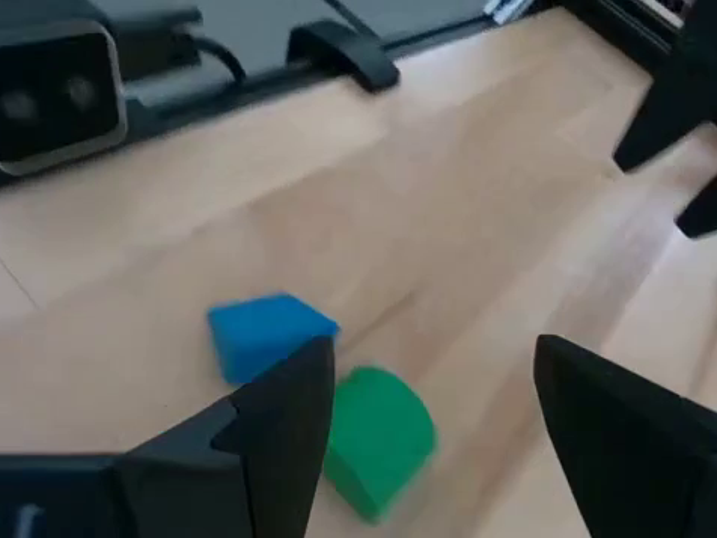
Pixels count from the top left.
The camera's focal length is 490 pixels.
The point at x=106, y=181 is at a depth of 7.0 in.
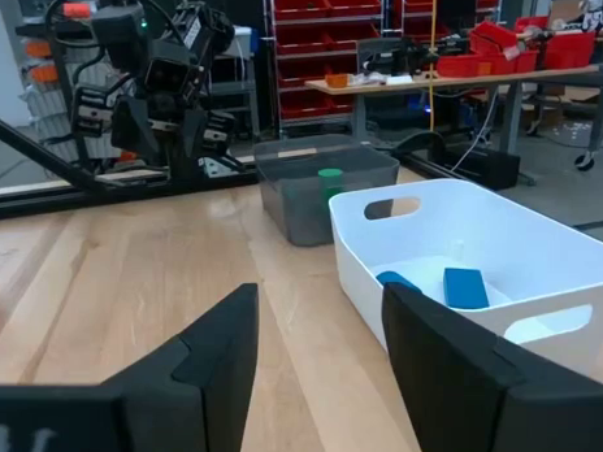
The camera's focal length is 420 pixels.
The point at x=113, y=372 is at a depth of 11.8 in.
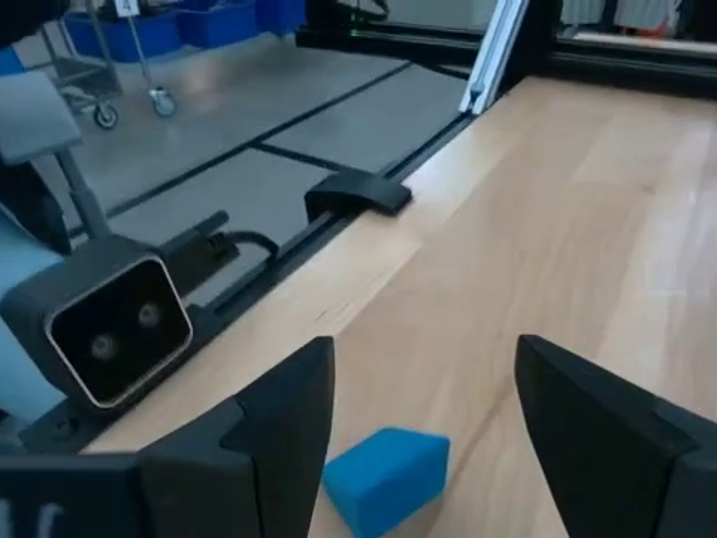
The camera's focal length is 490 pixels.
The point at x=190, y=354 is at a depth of 7.8 in.
